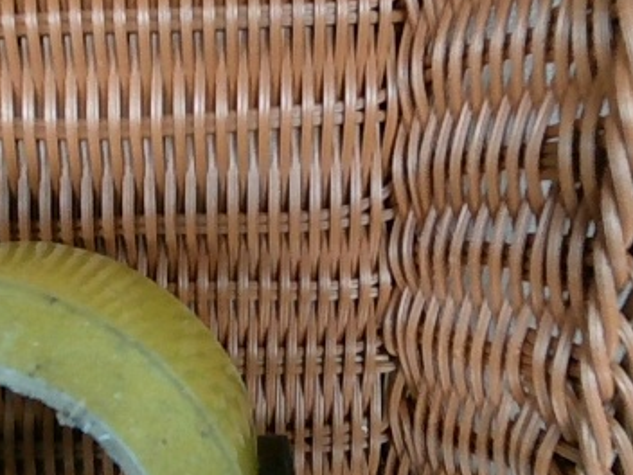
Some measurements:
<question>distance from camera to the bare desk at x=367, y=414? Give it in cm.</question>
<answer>not found</answer>
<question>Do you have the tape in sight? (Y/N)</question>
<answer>Y</answer>
